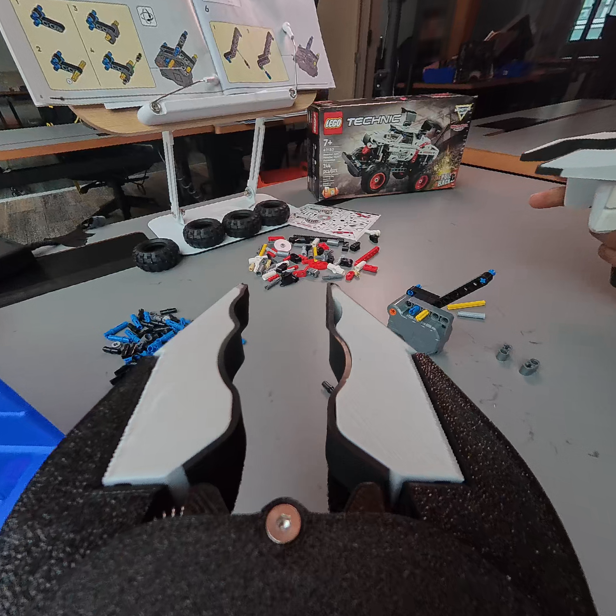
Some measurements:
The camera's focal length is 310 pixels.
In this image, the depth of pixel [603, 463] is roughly 19.7 cm.
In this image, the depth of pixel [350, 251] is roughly 42.6 cm.
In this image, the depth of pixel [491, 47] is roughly 281.1 cm.
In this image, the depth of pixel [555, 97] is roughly 360.6 cm.
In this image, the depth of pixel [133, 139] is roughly 138.0 cm.
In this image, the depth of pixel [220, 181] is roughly 206.5 cm.
